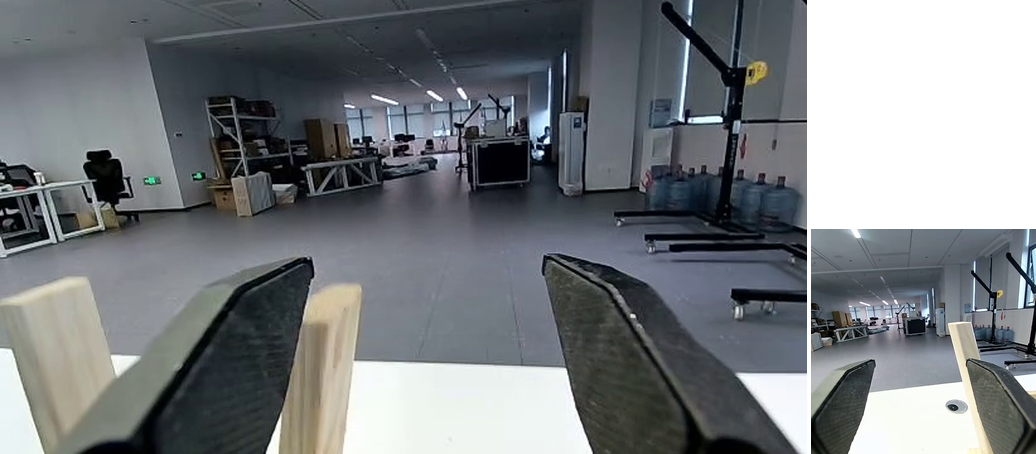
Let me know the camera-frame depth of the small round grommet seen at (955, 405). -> 0.385 meters
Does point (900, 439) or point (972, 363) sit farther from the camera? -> Point (900, 439)
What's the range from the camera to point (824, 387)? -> 0.059 meters
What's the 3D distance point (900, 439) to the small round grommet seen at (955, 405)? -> 0.169 meters
